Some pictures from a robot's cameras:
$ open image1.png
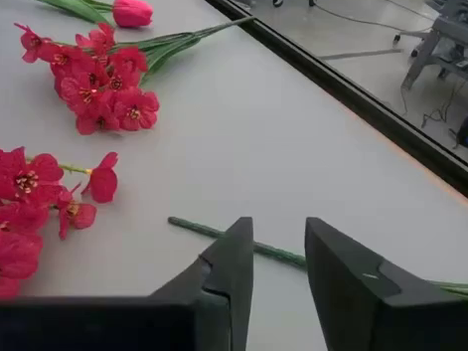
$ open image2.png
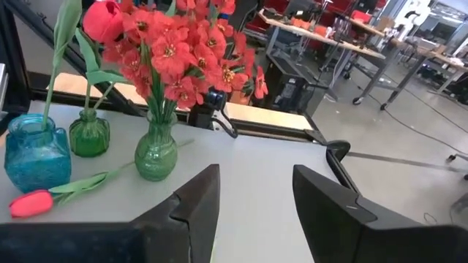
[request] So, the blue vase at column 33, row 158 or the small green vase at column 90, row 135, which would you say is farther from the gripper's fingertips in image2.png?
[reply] small green vase
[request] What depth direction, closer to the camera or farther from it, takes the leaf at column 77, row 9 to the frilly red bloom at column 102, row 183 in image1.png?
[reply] closer
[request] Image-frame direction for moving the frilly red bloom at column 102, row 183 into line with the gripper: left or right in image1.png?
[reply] right
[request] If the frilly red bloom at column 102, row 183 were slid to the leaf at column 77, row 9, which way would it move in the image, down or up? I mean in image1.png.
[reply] up
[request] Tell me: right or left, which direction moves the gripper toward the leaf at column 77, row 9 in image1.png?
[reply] left
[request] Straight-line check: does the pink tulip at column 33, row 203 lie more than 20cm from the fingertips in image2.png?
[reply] yes
